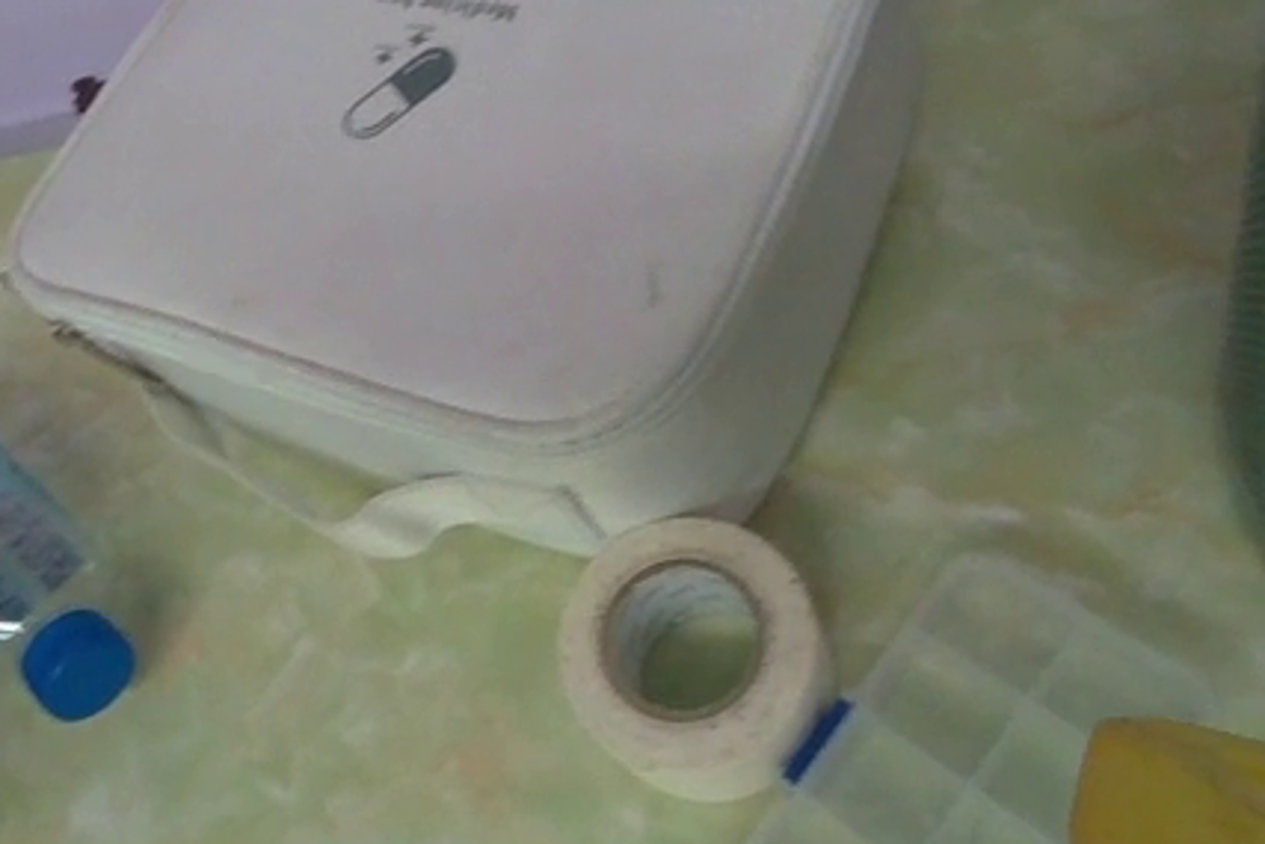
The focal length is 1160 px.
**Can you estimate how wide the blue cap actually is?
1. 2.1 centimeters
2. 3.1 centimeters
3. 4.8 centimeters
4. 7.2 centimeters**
2

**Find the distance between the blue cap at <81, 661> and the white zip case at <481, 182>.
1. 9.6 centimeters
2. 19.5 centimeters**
2

